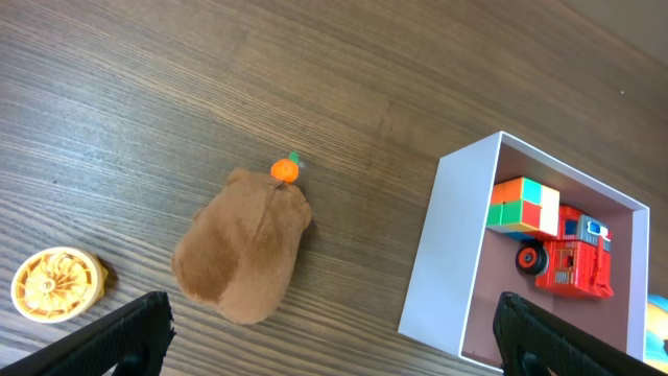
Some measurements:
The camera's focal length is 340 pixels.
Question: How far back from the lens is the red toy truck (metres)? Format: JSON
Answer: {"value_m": 0.338}

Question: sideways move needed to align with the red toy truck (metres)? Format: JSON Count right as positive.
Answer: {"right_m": 0.234}

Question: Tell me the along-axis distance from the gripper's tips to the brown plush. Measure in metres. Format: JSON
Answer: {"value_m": 0.106}

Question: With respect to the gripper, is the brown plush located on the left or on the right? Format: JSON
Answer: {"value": "left"}

